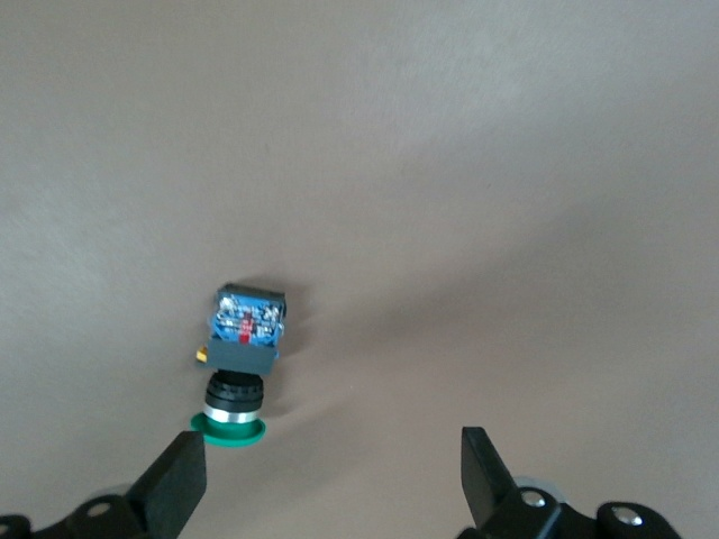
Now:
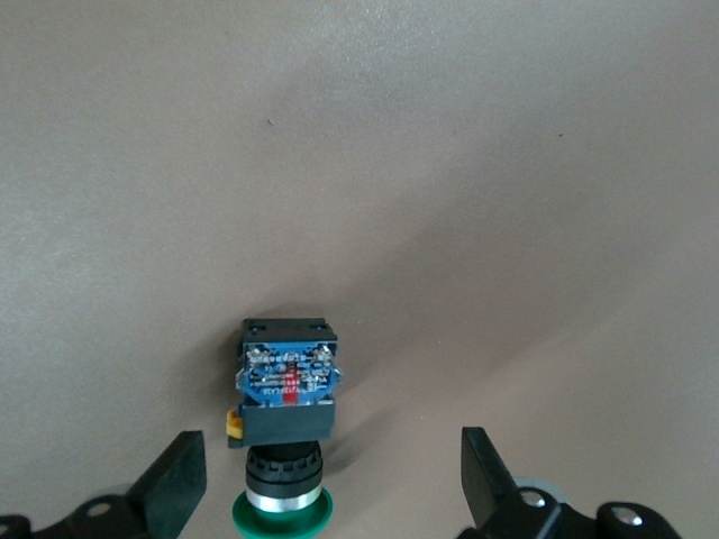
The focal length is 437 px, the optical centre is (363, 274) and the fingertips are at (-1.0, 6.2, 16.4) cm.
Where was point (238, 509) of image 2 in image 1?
[196, 418]
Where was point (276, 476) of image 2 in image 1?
[225, 394]
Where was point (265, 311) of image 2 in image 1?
[242, 279]
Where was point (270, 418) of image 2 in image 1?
[227, 350]
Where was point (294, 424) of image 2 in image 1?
[244, 359]
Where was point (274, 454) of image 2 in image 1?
[227, 379]
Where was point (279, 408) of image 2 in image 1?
[235, 344]
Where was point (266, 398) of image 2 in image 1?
[227, 335]
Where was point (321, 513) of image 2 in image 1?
[256, 431]
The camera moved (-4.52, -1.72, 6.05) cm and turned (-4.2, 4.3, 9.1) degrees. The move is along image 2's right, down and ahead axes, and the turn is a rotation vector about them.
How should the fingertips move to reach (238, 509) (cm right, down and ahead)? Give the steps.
In image 1: (196, 418)
Lens distortion: small
With the camera's turn undone = (196, 418) rotated by (4.2, -4.3, -9.1) degrees = (185, 414)
Disparity in y = 414 − 509 = -95 px
Pixels from centre = 414 − 274 = 140 px
Depth = (focal length × move down − pixels from centre × move ahead) ÷ disparity = (437 × (-1.72) − 140 × 6.05) ÷ (-95) = (-751.64 − 847) ÷ (-95) = -1598.64 ÷ (-95) = 16.8 cm
Right of the camera = (x − centre x) × depth ÷ focal length = (238 − 363) × 16.8 ÷ 437 = -4.8 cm
Down from the camera = (y − centre y) × depth ÷ focal length = (509 − 274) × 16.8 ÷ 437 = 9.0 cm
Offset = (right, down, depth) − fingertips = (-4.8, 9.0, 16.8) − (-1.0, 6.2, 16.4) = (-3.8, 2.8, 0.4) cm
Would the fingertips close on that exact spot? no
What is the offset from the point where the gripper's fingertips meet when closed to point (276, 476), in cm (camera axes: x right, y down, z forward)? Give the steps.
In image 1: (225, 394)
Lens distortion: small
With the camera's turn undone = (225, 394) rotated by (4.2, -4.3, -9.1) degrees = (210, 386)
Disparity in y = 386 − 476 = -90 px
Pixels from centre = 386 − 274 = 112 px
Depth = (focal length × move down − pixels from centre × move ahead) ÷ disparity = (437 × (-1.72) − 112 × 6.05) ÷ (-90) = (-751.64 − 677.6) ÷ (-90) = -1429.24 ÷ (-90) = 15.9 cm
Right of the camera = (x − centre x) × depth ÷ focal length = (276 − 363) × 15.9 ÷ 437 = -3.2 cm
Down from the camera = (y − centre y) × depth ÷ focal length = (476 − 274) × 15.9 ÷ 437 = 7.3 cm
Offset = (right, down, depth) − fingertips = (-3.2, 7.3, 15.9) − (-1.0, 6.2, 16.4) = (-2.2, 1.1, -0.5) cm
Would the fingertips close on that exact spot? maybe
